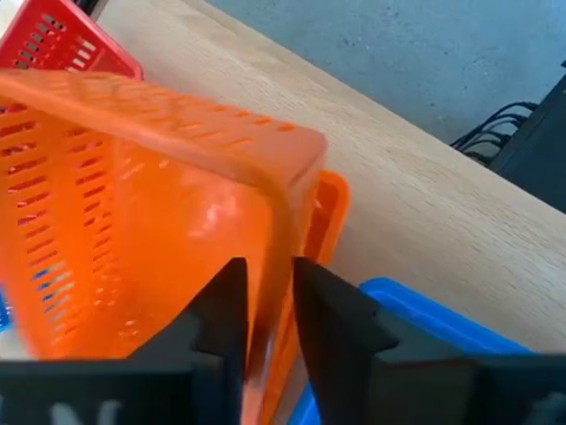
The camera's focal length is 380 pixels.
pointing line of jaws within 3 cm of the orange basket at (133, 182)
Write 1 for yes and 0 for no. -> 0
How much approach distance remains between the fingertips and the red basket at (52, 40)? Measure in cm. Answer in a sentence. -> The forward offset of the red basket at (52, 40) from the gripper's fingertips along the tool axis is 17.9 cm.
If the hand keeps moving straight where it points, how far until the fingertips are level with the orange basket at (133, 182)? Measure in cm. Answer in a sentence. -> Looking down the gripper's axis, the fingertips are behind the orange basket at (133, 182) by 8.9 cm.
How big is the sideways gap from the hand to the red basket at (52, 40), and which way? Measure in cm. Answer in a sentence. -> The left-right offset of the red basket at (52, 40) with respect to the end effector is 13.2 cm left.
